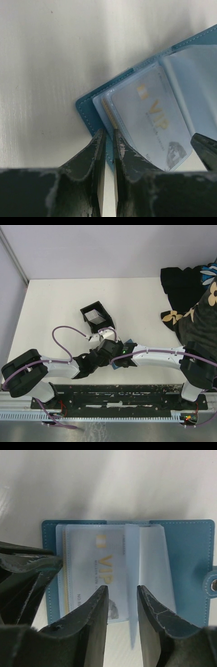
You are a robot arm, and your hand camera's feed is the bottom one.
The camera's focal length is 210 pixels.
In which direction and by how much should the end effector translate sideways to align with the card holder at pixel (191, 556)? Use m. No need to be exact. Right by 0.06m.
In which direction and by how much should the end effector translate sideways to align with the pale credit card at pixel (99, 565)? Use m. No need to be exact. Left by 0.02m.
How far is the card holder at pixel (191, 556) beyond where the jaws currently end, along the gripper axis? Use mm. About 35mm.
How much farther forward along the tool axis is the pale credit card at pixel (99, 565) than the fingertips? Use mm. About 35mm.
